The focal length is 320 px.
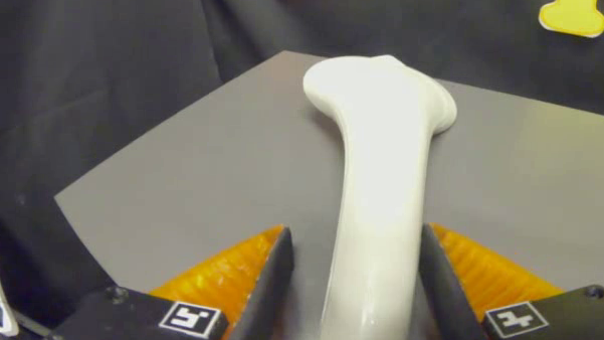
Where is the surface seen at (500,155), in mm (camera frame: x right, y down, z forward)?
(129, -6, 184)

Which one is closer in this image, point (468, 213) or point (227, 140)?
point (468, 213)

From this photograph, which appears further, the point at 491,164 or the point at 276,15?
the point at 276,15

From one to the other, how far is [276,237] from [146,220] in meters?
0.09

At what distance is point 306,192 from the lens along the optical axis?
0.19 m

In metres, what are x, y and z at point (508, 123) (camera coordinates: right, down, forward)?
(0.154, -0.035, 0.207)

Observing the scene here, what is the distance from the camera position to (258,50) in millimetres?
678

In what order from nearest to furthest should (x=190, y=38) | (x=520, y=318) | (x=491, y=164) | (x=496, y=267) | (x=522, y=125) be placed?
(x=520, y=318), (x=496, y=267), (x=491, y=164), (x=522, y=125), (x=190, y=38)

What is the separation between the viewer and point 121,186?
0.20m

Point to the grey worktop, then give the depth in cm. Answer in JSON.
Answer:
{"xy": [595, 192], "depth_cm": 14.0}

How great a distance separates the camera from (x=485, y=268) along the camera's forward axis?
10.3 centimetres

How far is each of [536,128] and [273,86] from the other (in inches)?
8.97

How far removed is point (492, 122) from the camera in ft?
0.69

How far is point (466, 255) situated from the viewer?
0.12 metres

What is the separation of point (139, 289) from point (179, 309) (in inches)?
3.10

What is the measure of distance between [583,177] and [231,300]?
213mm

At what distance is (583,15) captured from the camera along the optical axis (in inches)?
11.39

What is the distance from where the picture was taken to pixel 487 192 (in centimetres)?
16.4
